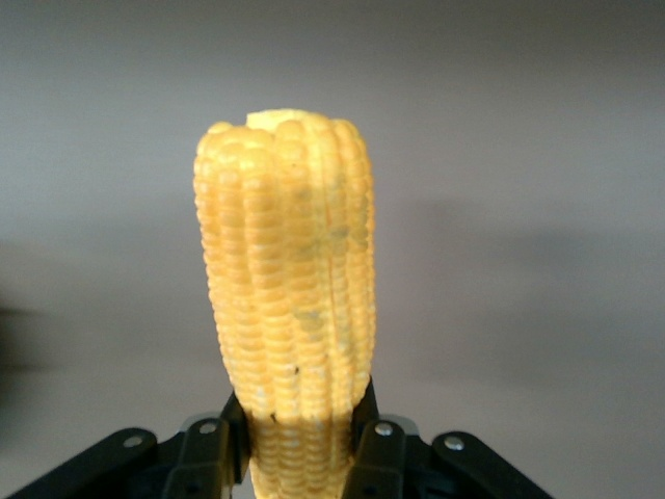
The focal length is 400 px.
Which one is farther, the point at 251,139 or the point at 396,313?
the point at 396,313

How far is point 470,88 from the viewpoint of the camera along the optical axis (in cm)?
33.8

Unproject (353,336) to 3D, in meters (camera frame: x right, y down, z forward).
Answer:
(0.006, 0.026, 0.121)

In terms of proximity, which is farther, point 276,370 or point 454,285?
point 454,285

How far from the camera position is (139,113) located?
1.245 ft

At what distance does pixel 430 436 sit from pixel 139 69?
44.7cm

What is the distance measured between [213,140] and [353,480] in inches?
3.49

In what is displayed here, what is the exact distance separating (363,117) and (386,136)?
0.026 m

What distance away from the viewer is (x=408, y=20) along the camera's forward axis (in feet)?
1.103

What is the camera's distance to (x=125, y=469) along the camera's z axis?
0.327ft

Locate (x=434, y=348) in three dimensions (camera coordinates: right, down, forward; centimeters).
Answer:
(9.3, 9.1, 37.6)

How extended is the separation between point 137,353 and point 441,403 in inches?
12.35

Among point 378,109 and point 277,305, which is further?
point 378,109

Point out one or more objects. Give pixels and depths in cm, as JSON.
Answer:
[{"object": "corn", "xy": [289, 301], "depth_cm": 11.2}]

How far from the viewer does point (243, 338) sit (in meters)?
0.117

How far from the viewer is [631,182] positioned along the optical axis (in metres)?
0.333

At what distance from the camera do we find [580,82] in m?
0.326

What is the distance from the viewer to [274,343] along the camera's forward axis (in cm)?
11.6
